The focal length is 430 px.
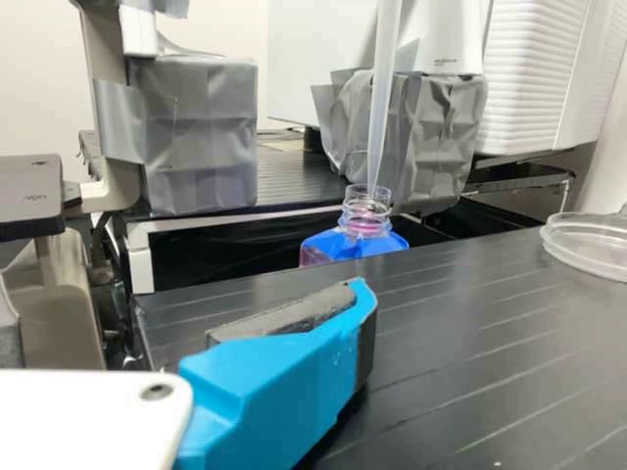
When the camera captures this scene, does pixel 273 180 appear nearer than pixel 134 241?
No

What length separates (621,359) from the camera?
190 millimetres

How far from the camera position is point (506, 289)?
0.821 feet

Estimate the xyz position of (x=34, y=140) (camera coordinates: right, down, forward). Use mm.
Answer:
(-595, -203, 924)

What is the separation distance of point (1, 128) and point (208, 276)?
63.1cm

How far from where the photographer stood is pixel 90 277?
34.8 cm

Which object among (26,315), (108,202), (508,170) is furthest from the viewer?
(508,170)

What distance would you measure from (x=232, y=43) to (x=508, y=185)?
744mm

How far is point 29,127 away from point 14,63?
5.04 inches

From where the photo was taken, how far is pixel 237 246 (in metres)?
0.688

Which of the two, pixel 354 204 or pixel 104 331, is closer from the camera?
pixel 354 204

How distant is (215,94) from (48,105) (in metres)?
0.790

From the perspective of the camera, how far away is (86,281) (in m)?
0.321

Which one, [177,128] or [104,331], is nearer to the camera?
[177,128]

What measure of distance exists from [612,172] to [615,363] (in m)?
0.577

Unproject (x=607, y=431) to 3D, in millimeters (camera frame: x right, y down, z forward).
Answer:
(102, 68, 149)

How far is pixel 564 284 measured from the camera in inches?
10.23

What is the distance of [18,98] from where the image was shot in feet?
2.918

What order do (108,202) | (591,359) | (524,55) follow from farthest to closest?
(524,55)
(108,202)
(591,359)

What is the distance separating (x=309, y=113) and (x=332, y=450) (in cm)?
52.6

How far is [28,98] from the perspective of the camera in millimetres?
897

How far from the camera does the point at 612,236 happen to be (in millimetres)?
338

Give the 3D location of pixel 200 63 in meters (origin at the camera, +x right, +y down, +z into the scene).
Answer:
(-0.081, -0.123, 0.307)
